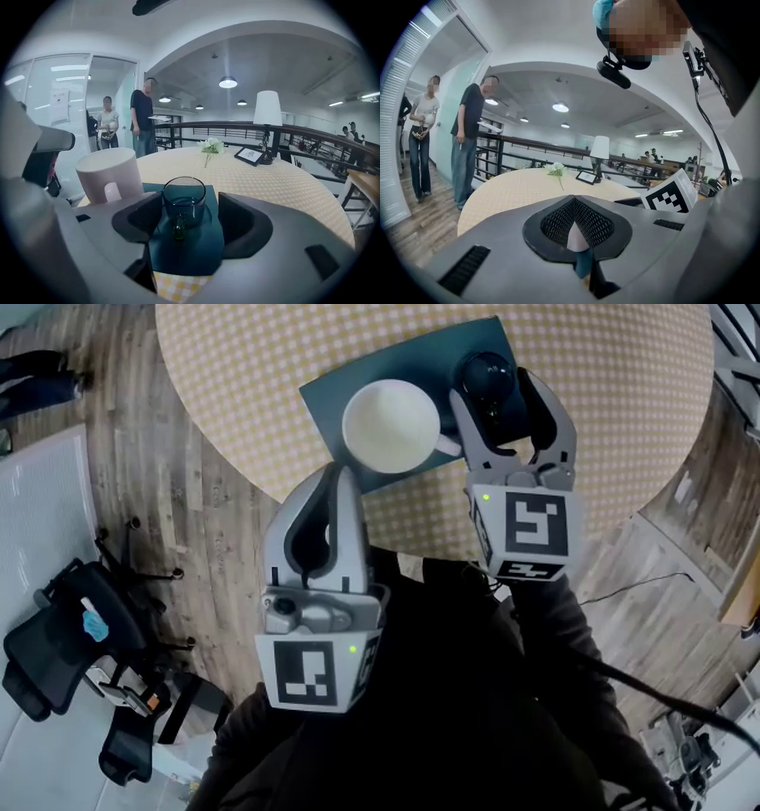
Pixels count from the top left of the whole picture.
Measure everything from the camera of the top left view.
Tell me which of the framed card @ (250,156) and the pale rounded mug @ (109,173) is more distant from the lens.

framed card

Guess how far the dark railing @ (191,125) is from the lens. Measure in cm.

111.3

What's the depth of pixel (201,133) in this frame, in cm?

662.0

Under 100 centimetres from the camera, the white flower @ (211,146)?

Yes

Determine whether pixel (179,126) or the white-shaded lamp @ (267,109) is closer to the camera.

white-shaded lamp @ (267,109)

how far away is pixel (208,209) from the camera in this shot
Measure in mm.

122

